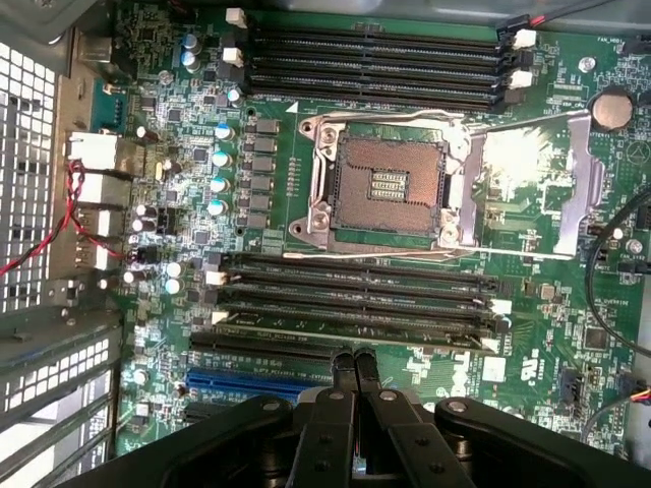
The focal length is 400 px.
(1) Hey, the place where the ram near (x=356, y=327) is: how would the open processor socket near (x=392, y=188) have to move to get there, in the camera's left/right, up/down and forward/back?
a: left 1.9 cm; up 7.6 cm; forward 0.2 cm b: left 1.9 cm; down 7.6 cm; forward 0.2 cm
Solution: b
(2) In this gripper camera view, is the open processor socket too wide to fit between fingers that open to 20 cm?
a: Yes b: No
Solution: b
